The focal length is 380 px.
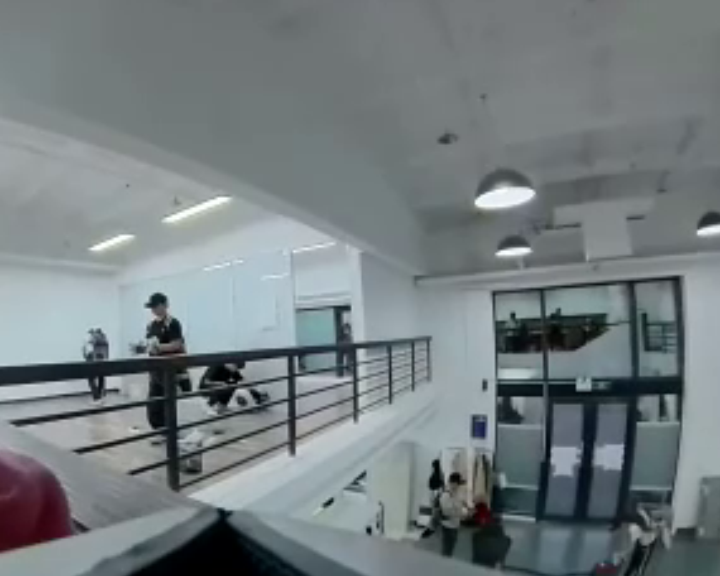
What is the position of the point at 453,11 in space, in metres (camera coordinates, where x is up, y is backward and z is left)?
(2.277, -2.999, -0.907)

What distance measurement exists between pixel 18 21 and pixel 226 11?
1692 millimetres

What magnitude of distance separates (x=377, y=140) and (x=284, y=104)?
6.718 feet

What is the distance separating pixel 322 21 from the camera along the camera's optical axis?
2926mm

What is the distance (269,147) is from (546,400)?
21.917 feet

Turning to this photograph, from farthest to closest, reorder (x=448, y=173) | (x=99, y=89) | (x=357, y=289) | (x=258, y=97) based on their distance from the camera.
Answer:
(x=448, y=173), (x=357, y=289), (x=258, y=97), (x=99, y=89)

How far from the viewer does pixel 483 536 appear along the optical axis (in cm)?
451.8

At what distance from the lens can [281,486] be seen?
2.212 m

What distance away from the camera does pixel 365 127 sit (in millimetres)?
4558

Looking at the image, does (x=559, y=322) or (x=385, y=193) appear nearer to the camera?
(x=385, y=193)

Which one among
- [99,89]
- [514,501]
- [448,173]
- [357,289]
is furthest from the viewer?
[514,501]

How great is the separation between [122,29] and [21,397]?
20.733 ft

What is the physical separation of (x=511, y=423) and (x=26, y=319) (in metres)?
9.194

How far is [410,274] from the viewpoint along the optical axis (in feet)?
22.654

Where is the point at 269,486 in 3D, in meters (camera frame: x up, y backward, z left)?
(-1.255, -2.172, 0.514)

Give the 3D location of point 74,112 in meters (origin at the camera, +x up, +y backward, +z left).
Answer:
(0.833, -1.297, 1.186)

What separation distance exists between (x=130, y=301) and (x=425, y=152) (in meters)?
5.869

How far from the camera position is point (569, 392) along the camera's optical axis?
692.4 cm

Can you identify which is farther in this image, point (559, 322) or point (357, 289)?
point (559, 322)

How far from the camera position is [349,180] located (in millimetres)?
4107

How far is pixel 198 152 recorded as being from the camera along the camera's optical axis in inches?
79.73

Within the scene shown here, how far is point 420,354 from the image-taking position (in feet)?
22.952

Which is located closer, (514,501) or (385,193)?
(385,193)
